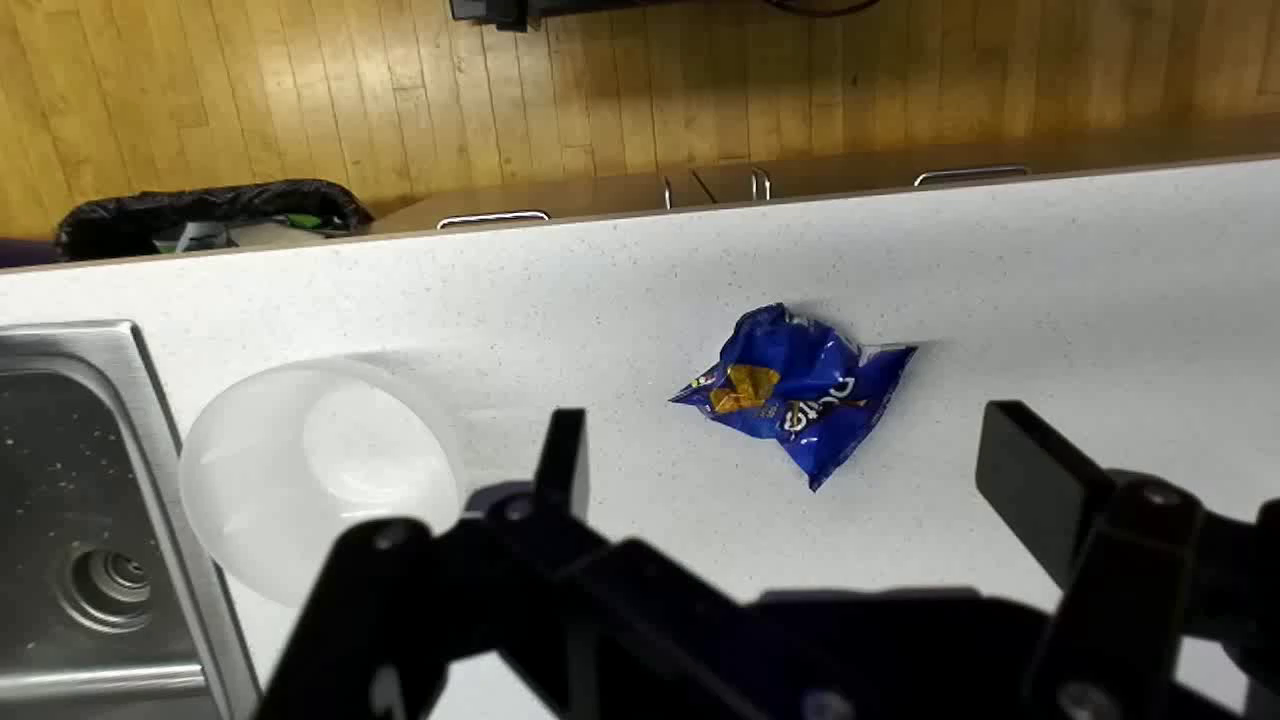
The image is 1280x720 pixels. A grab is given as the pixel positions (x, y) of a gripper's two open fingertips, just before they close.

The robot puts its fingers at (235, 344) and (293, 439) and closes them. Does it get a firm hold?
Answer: Yes

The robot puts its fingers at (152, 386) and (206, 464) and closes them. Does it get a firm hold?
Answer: No

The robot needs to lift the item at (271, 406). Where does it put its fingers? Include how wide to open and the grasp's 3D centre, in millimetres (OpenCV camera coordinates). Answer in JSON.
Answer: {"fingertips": [[421, 434], [468, 412]], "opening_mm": 40, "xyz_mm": [-145, 45, 533]}

